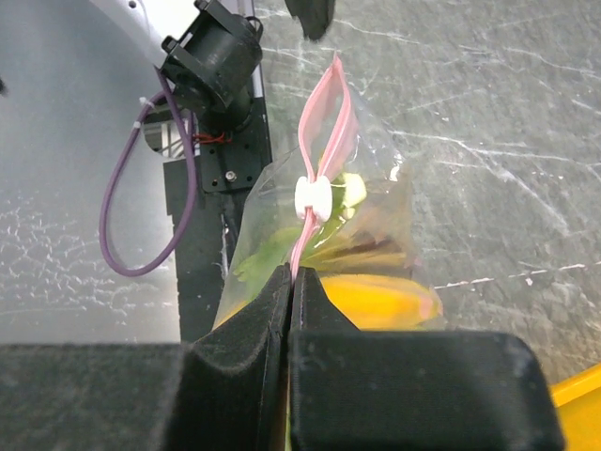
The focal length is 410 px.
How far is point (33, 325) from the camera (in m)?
0.44
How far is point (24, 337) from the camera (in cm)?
43.4
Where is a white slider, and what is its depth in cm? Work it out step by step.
Location: (313, 193)
Edges: (295, 199), (331, 199)
Span in the image = 331 - 295 = 36 px
True span: about 1.2 cm
Distance from the camera = focal length * true span / span in the image = 410 * 1.2 / 36 = 13.7 cm
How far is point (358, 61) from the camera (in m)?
0.51
